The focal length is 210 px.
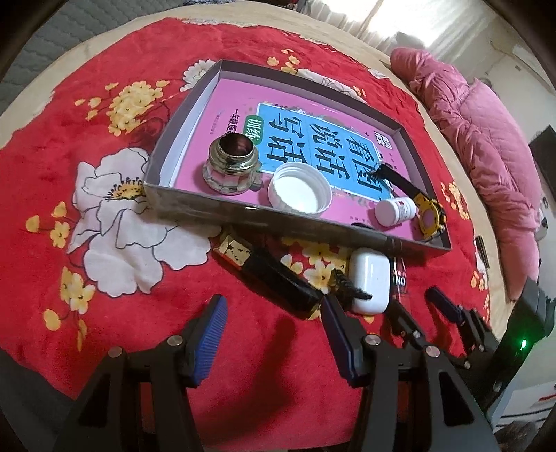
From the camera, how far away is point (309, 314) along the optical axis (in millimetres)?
147

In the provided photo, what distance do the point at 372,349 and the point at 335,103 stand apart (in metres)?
0.312

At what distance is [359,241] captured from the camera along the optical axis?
6.60 inches

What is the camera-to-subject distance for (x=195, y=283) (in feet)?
0.425

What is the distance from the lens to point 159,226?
13.3 centimetres

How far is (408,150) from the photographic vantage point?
0.274 metres

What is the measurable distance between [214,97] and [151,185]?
0.158 m

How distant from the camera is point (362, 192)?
0.692 ft

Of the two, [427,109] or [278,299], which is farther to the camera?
[427,109]

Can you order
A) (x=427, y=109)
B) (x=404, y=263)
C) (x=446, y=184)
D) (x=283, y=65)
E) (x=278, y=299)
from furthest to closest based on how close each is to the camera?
(x=427, y=109) > (x=446, y=184) > (x=283, y=65) > (x=404, y=263) > (x=278, y=299)

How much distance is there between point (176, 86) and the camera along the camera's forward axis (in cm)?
20.4

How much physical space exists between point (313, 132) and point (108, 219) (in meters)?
0.219

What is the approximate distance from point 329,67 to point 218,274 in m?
0.479

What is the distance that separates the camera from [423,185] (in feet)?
0.800

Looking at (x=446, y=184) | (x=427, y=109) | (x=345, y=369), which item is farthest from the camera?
(x=427, y=109)

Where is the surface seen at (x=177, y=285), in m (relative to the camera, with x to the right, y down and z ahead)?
(-0.065, 0.037, 0.123)

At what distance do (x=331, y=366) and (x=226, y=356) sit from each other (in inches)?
3.10

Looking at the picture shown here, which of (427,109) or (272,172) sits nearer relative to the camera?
(272,172)

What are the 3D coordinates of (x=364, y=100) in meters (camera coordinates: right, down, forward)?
(0.176, -0.261, 0.359)

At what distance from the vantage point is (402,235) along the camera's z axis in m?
0.206

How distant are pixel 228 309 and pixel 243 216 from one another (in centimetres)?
6.3

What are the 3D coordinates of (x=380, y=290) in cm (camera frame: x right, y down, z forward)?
(8.8, 5.4, 16.2)
